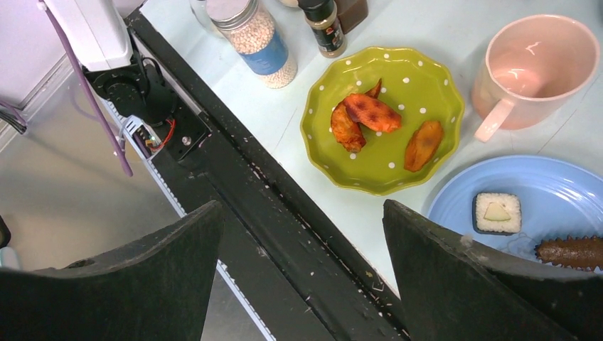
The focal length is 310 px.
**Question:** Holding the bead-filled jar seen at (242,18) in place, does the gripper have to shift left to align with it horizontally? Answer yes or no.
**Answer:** yes

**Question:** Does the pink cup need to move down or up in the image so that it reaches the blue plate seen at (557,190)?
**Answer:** down

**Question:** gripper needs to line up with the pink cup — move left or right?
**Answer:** right

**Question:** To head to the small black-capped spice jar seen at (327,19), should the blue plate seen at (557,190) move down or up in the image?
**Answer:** up

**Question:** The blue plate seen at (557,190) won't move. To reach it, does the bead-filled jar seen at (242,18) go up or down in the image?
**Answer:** down

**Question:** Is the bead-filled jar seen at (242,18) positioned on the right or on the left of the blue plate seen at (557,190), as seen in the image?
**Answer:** left

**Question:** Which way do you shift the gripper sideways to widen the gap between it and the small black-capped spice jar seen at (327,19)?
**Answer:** left

